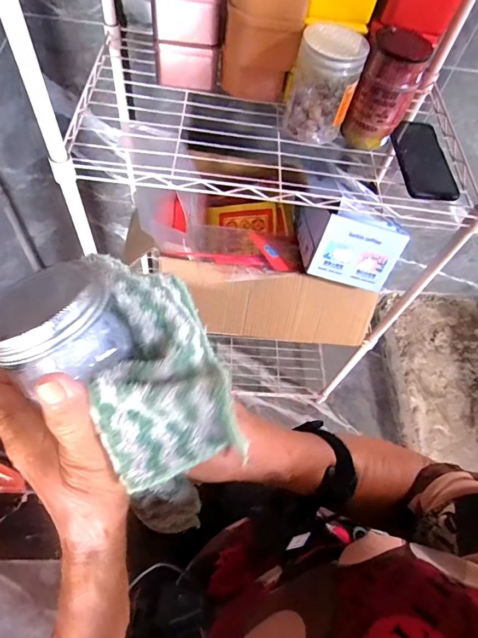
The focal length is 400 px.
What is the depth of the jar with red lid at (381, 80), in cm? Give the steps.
Edge pixels: (408, 30), (359, 149)
Real span ≈ 17.9 cm
Apparent span = √((408 - 359)² + (149 - 30)²) = 129 px
Depth = focal length · real span / apparent span = 400 · 17.9 / 129 = 55.5 cm
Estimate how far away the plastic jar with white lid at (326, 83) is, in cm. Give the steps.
Edge pixels: (340, 25), (308, 143)
Real span ≈ 16.7 cm
Apparent span = √((340 - 308)² + (143 - 25)²) = 122 px
Depth = focal length · real span / apparent span = 400 · 16.7 / 122 = 54.8 cm
